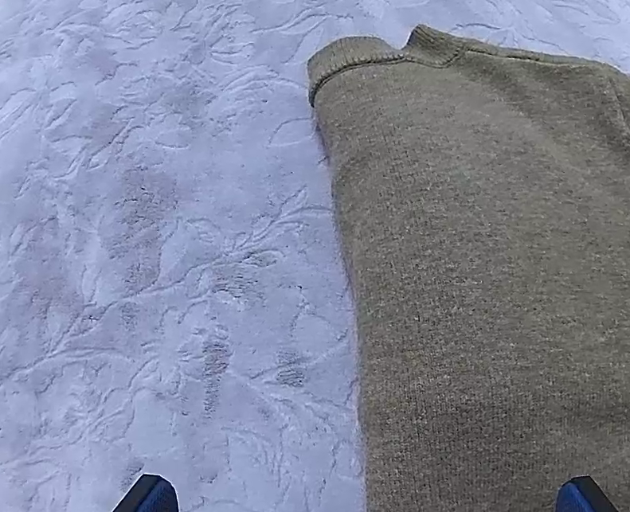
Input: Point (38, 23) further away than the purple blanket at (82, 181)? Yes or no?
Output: Yes
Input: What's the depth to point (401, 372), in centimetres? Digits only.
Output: 19.7
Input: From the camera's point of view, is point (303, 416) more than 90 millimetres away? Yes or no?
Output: Yes
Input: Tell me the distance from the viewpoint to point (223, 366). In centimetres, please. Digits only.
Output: 22.6
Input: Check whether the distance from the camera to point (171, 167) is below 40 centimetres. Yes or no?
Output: Yes
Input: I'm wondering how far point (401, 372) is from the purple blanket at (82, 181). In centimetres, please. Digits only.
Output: 21.9
